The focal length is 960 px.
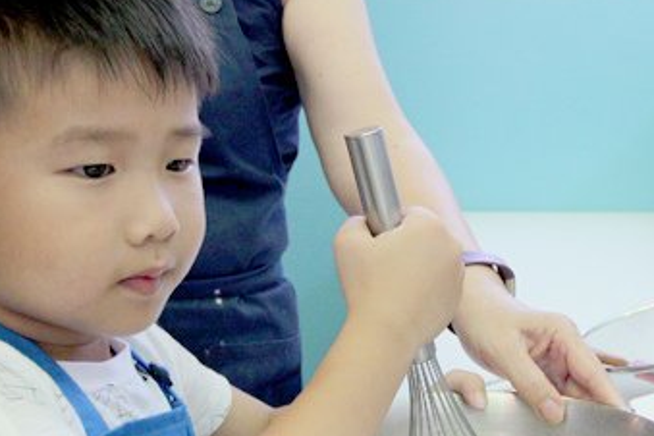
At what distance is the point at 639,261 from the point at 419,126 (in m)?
0.81

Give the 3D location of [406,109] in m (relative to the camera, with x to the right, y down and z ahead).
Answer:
(0.20, -0.28, 2.44)

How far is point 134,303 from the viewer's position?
0.59 metres

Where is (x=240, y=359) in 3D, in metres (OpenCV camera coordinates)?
(-0.09, 0.14, 1.00)

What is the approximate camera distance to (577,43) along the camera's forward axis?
7.78ft

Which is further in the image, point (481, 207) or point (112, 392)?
point (481, 207)

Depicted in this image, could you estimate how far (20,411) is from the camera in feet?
1.78

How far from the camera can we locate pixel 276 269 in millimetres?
1058

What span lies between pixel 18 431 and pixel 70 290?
0.28ft

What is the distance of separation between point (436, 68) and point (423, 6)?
159 millimetres

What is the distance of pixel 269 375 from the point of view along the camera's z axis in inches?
40.5

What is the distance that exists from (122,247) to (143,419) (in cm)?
14

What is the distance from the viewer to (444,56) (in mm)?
2428

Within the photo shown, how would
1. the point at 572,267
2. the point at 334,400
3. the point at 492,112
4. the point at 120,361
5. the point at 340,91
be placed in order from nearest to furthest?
the point at 334,400 → the point at 120,361 → the point at 340,91 → the point at 572,267 → the point at 492,112

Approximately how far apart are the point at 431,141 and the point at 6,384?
195 centimetres

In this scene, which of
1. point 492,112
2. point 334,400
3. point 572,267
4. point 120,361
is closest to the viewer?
point 334,400

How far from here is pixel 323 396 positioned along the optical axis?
0.50 metres

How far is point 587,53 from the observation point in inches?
93.4

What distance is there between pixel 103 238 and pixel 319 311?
154 cm

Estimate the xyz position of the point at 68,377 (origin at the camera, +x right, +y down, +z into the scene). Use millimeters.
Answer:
(-163, 101, 634)

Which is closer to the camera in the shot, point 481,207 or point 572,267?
point 572,267

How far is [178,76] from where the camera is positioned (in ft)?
1.97

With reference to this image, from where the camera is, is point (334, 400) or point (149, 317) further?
point (149, 317)
